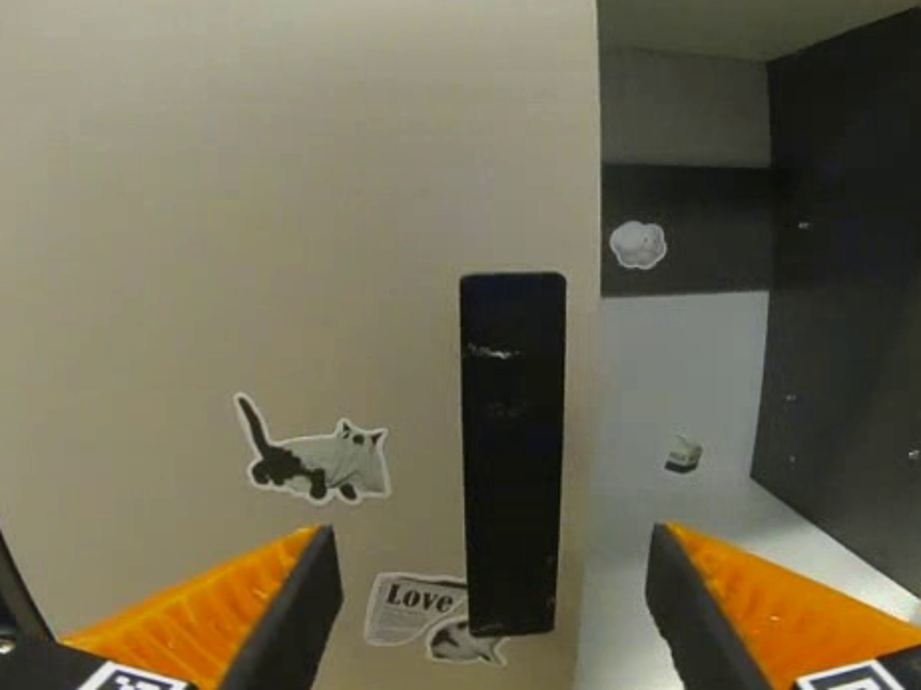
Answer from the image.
**I need the width of the black vertical handle at (507, 300). [inches]**
Approximately 1.2 in.

**Find the distance between the black vertical handle at (507, 300) and the camera. [inches]**
The black vertical handle at (507, 300) sits about 6.9 in away.

